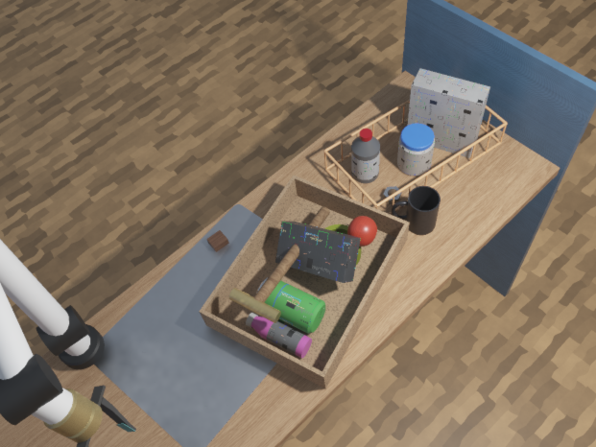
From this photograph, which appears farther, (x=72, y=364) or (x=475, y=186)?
(x=475, y=186)

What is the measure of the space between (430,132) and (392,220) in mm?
243

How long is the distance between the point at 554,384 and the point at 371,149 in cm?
105.6

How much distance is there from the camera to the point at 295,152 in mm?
2510

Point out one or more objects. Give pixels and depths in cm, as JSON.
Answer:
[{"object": "bottle", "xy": [365, 157], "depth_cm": 143.1}, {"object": "block", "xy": [218, 241], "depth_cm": 143.8}, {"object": "hammer", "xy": [274, 279], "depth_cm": 128.1}]

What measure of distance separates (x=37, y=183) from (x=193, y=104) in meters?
0.74

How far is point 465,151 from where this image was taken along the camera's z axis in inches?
59.66

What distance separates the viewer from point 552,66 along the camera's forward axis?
131.5 centimetres

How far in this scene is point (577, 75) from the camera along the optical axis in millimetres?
1296

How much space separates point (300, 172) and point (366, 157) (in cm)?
19.8

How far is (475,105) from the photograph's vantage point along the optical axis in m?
1.38

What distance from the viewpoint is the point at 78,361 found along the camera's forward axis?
4.233ft

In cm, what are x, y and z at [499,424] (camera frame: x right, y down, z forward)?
(61.9, 61.7, 186.9)

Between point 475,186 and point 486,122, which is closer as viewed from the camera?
point 475,186

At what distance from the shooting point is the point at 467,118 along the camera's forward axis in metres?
1.42

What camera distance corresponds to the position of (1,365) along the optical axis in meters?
0.89

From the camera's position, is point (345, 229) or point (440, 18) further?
point (440, 18)

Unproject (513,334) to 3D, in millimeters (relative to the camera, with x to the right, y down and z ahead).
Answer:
(716, 367, 2018)
